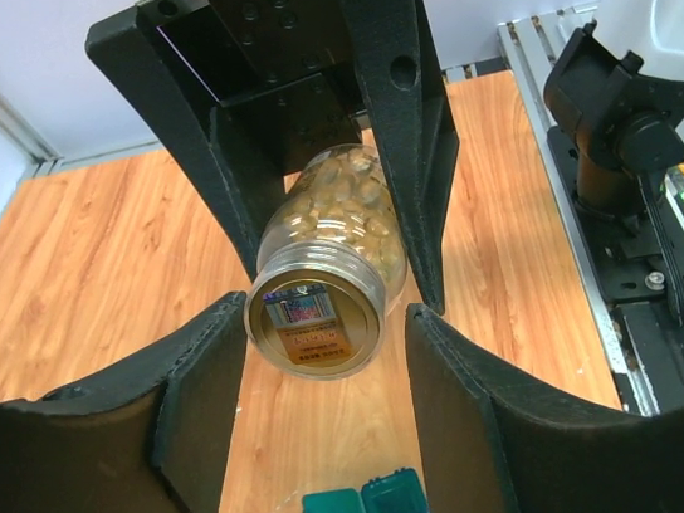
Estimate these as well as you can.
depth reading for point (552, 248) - 42 cm
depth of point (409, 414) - 37 cm
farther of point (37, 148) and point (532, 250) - Point (37, 148)
